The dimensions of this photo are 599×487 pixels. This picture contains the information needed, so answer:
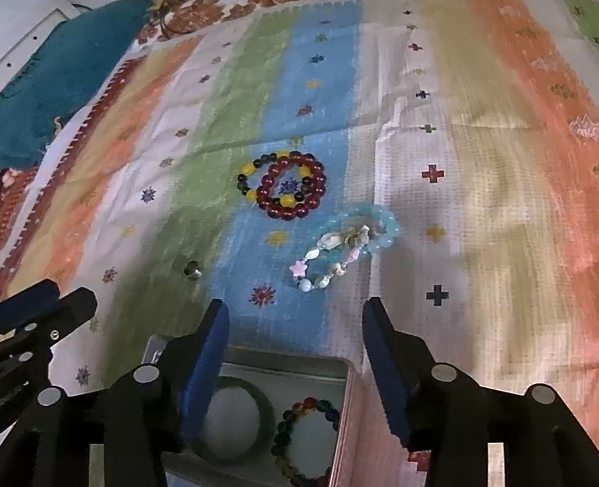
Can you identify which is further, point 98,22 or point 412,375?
point 98,22

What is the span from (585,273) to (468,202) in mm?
122

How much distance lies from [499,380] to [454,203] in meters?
0.150

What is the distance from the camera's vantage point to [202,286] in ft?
1.019

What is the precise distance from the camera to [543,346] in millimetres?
193

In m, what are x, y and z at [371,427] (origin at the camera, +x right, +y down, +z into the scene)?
(0.048, 0.125, 0.206)

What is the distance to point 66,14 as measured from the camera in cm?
81.8

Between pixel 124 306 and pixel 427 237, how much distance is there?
29.8 centimetres

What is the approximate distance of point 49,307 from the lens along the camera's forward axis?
14.0 cm

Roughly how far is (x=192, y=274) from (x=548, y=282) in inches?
12.33

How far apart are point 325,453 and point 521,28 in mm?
595

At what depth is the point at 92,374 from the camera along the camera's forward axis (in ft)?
0.947

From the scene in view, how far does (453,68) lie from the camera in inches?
13.93

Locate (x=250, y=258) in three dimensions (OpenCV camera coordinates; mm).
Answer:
(-45, 14, 314)

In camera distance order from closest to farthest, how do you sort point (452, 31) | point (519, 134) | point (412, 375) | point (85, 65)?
point (412, 375)
point (519, 134)
point (452, 31)
point (85, 65)

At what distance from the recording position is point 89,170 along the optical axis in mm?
495

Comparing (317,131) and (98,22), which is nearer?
(317,131)

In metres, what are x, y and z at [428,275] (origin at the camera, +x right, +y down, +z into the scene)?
(0.098, 0.025, 0.249)

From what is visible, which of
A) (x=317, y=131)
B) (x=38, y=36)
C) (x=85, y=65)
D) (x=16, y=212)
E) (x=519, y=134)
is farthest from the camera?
(x=38, y=36)

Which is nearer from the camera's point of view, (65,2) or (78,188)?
(78,188)

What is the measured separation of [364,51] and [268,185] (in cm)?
25.2

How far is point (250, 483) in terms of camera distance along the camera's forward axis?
203 millimetres

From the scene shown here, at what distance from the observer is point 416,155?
0.999 ft
